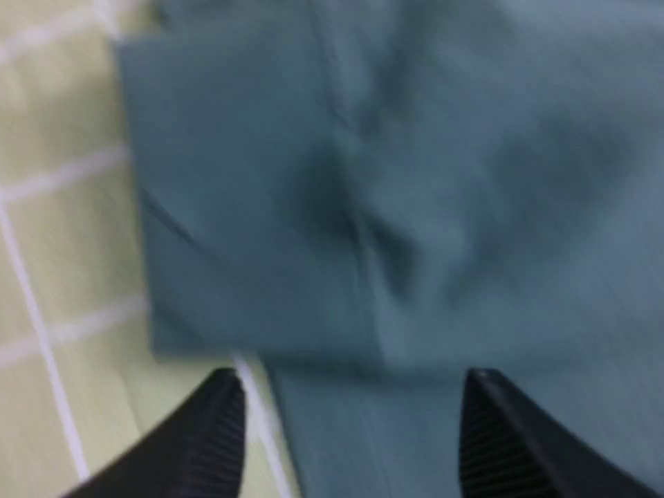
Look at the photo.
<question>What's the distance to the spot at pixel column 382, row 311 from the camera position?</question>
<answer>About 167 mm.</answer>
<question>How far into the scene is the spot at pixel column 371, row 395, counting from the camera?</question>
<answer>About 164 mm.</answer>
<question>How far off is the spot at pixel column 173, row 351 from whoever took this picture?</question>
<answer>About 167 mm.</answer>
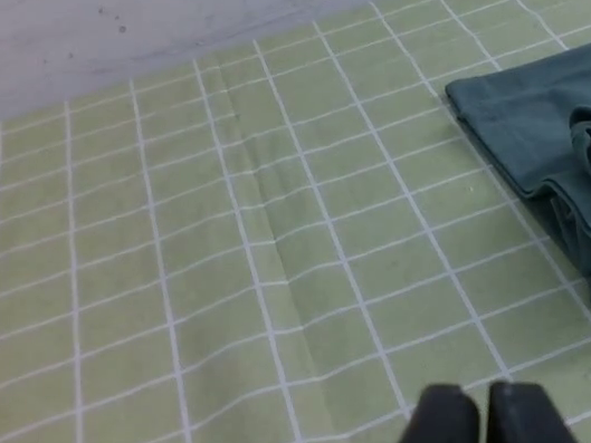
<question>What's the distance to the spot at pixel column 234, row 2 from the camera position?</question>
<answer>About 792 mm.</answer>
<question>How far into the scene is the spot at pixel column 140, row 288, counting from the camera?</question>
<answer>About 575 mm.</answer>
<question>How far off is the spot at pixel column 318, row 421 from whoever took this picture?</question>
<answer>About 455 mm.</answer>
